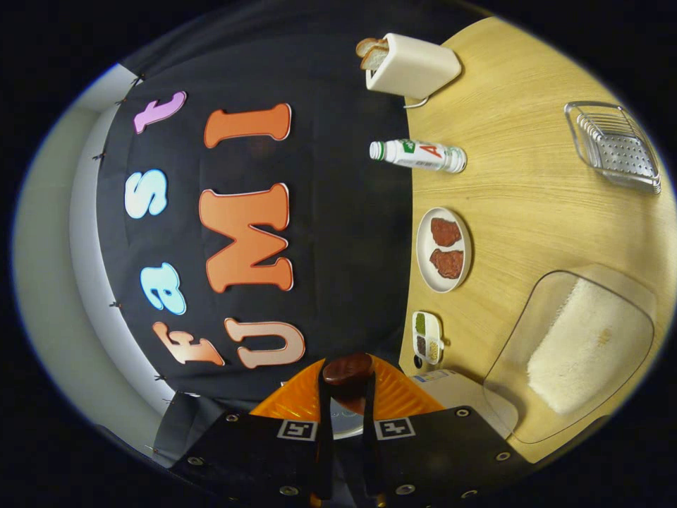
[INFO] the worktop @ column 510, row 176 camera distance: 25.6 cm.
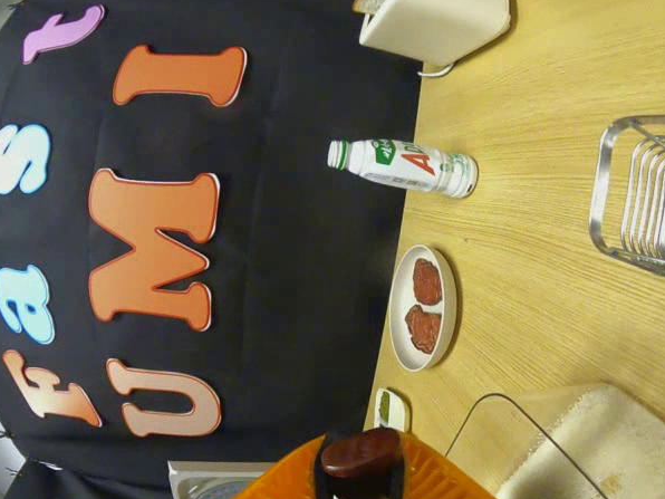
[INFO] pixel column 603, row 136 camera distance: 22.1 cm.
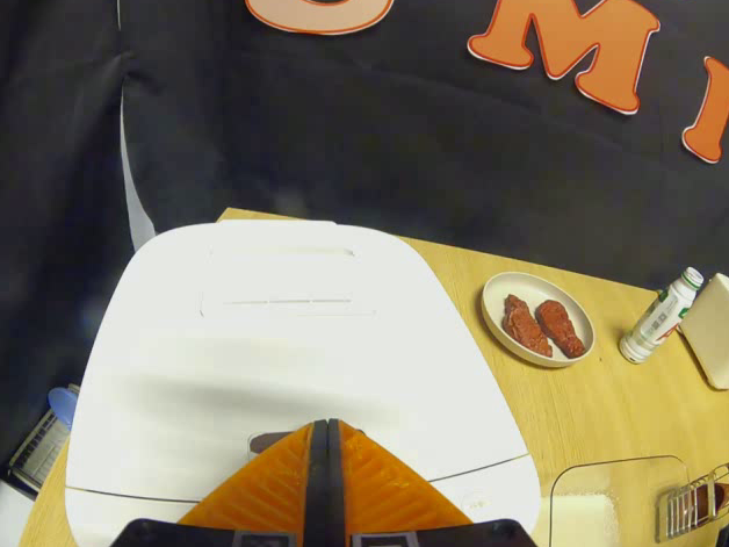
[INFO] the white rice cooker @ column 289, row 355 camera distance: 21.4 cm.
